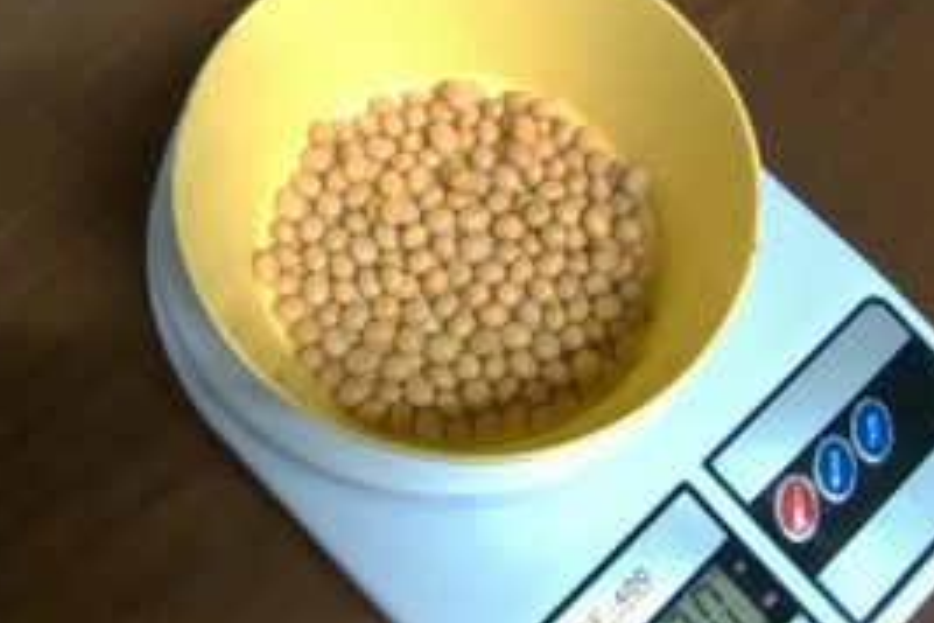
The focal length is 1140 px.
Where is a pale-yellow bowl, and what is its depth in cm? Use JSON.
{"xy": [435, 1], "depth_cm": 26.2}
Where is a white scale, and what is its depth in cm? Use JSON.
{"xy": [652, 593], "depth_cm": 26.9}
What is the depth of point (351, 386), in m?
0.267
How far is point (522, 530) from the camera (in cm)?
27.0
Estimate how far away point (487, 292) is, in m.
0.276
